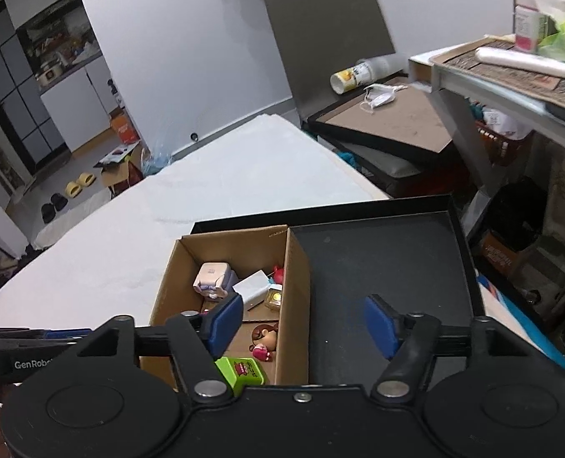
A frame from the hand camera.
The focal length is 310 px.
Between the spot at (x=407, y=166) and the spot at (x=258, y=162), the one lying at greater depth is the spot at (x=258, y=162).
The distance between the lens and the spot at (x=238, y=188) is 0.600 m.
Ranking the spot at (x=456, y=116) and the spot at (x=317, y=73) by depth, the farther comes out as the spot at (x=317, y=73).
